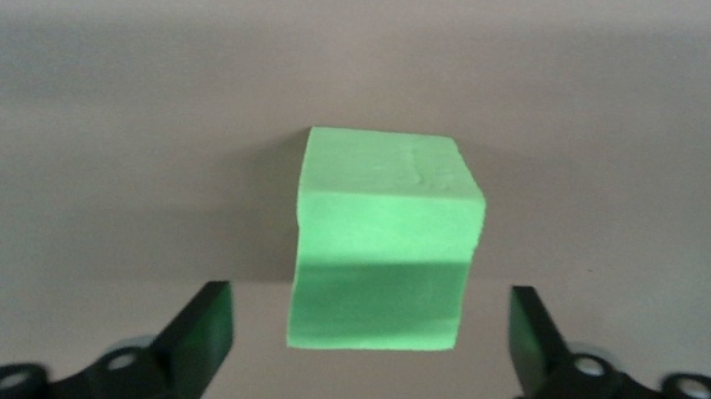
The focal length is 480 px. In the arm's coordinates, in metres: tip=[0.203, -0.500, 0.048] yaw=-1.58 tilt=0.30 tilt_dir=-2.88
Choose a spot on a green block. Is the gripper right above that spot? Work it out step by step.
Green block: pixel (383, 241)
Where the gripper would land: (371, 310)
Error right in the picture ≈ 0.005 m
Error up in the picture ≈ 0.040 m
Picture right, in the arm's axes = (cos(yaw), sin(yaw)) = (cos(-1.58), sin(-1.58)) = (-0.009, -1.000)
Picture up, in the arm's axes = (-sin(yaw), cos(yaw)) = (1.000, -0.009)
Move = error right × picture right + error up × picture up = 0.005 × (-0.009, -1.000) + 0.040 × (1.000, -0.009) = (0.040, -0.005) m
Target = tip + move = (0.203, -0.500) + (0.040, -0.005) = (0.243, -0.505) m
Length of the move = √(0.040² + (-0.005)²) = 0.040 m
Lined up (within 0.02 m)? 0.040 ≥ 0.02, so no
